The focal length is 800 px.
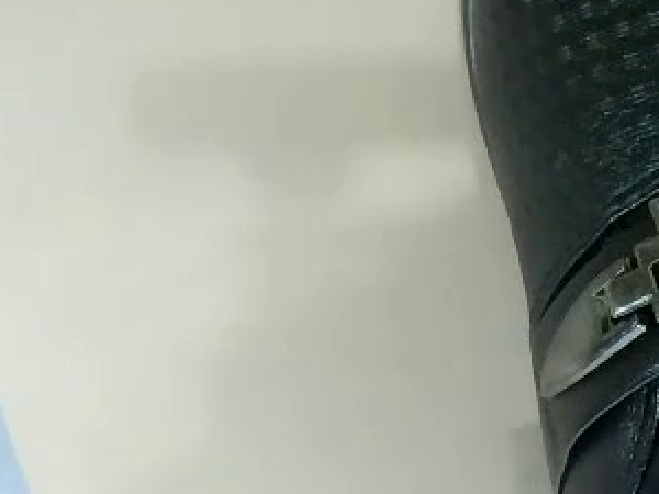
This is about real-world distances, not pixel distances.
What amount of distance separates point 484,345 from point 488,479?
36mm

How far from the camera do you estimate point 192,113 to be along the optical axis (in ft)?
0.59

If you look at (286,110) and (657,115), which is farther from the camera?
(286,110)

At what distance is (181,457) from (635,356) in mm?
132

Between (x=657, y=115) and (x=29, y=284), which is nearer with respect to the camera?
(x=657, y=115)

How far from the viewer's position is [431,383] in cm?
18.8

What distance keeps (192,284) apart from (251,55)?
5.5 cm

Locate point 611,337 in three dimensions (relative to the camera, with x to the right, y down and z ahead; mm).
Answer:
(39, 12, 105)

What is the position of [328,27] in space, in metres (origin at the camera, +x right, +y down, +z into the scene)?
(-0.001, -0.049, 0.173)

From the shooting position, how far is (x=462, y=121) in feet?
0.57

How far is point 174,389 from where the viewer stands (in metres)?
0.20

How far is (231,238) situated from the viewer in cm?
18.6

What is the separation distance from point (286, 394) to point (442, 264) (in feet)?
0.16

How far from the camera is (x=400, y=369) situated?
18.8 cm

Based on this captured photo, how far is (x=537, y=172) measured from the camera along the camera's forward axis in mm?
127

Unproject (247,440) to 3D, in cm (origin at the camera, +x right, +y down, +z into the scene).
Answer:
(-2.1, 4.8, 19.6)

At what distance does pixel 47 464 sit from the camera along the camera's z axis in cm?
20.4

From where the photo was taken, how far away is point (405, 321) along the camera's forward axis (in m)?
0.19

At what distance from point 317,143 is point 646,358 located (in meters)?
0.10

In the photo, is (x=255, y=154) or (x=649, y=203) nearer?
(x=649, y=203)

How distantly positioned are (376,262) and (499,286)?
0.03 meters
